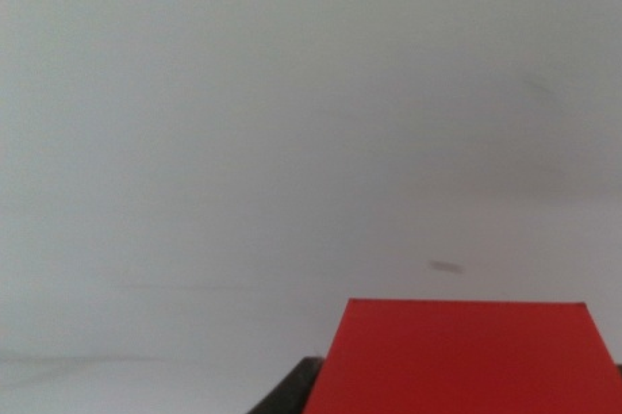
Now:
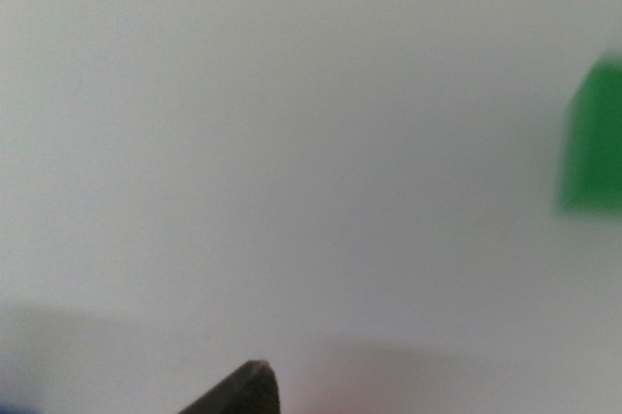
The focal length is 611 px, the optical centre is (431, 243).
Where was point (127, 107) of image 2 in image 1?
out of view
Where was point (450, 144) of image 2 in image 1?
out of view
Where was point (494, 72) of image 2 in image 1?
out of view
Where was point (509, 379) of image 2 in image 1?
[208, 68]
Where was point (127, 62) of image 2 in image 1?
out of view
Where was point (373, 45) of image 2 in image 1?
out of view
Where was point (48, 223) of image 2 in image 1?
out of view
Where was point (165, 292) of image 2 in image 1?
out of view
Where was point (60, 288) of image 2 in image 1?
out of view
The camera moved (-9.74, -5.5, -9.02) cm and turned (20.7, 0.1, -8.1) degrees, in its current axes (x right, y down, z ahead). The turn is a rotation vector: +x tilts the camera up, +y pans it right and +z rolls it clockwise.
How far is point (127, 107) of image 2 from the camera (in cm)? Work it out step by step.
Match in image 1: out of view, so can't triangulate
Depth by eye: about 29.4 cm
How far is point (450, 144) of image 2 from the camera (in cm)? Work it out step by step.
Match in image 1: out of view, so can't triangulate
Depth by eye: about 28.4 cm
